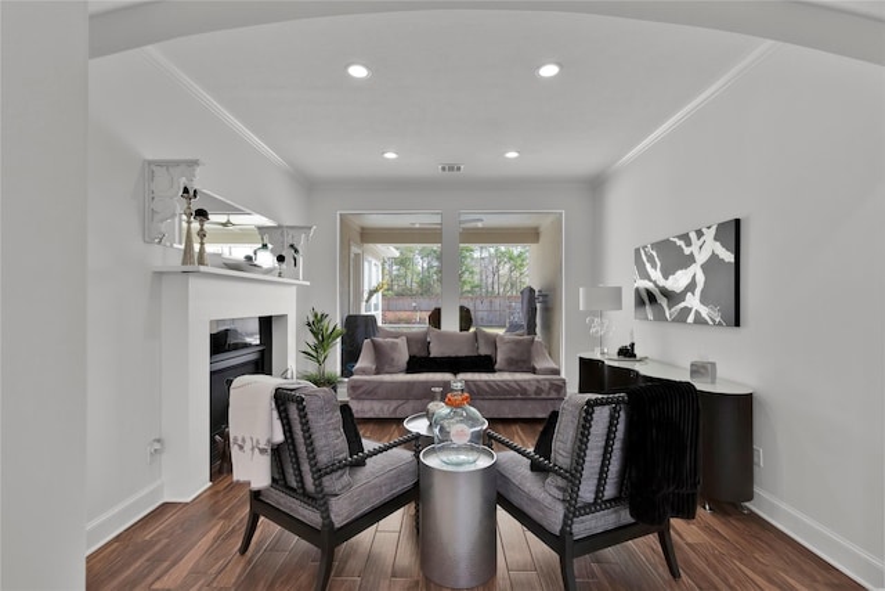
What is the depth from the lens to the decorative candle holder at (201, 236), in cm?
292.0
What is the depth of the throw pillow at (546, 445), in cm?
215.2
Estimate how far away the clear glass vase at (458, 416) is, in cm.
207.4
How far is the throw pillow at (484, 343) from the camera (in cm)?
529.7
